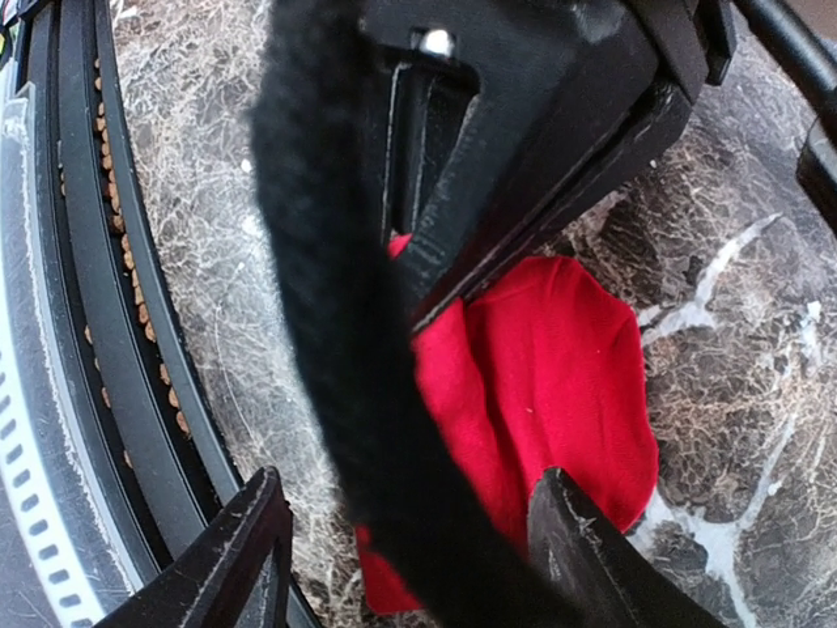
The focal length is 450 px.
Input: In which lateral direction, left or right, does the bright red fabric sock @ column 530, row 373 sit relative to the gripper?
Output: Right.
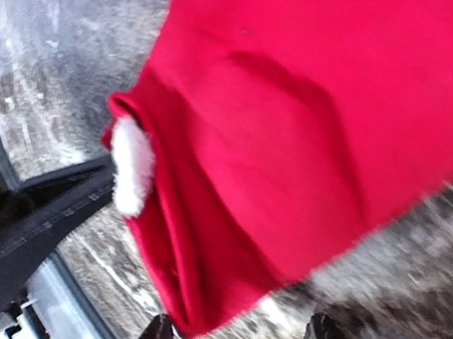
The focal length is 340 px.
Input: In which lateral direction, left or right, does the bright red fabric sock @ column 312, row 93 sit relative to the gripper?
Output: Right.
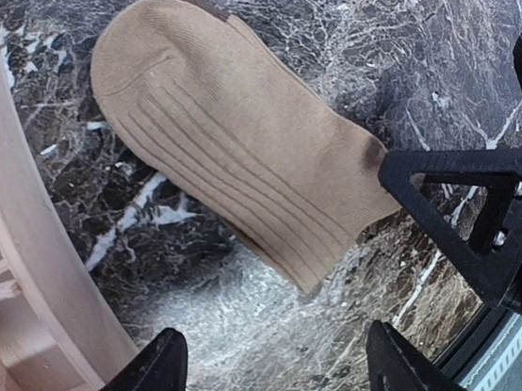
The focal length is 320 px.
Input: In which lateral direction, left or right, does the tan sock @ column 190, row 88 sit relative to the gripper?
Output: Left.
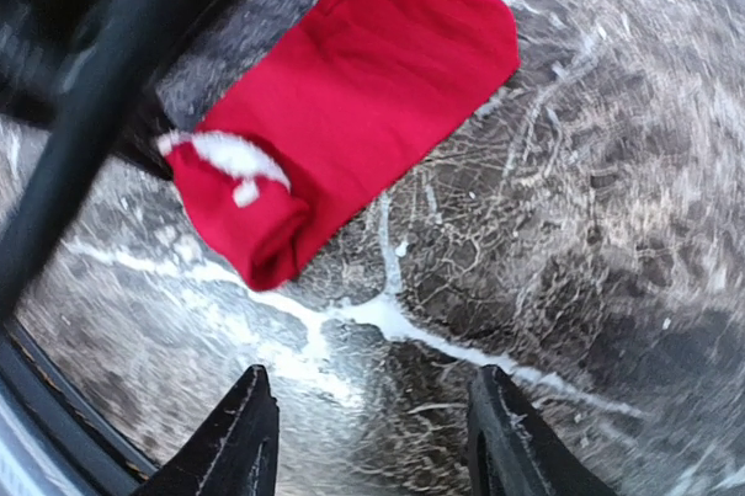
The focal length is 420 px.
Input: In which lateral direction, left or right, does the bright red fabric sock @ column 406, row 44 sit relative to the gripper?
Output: Right.
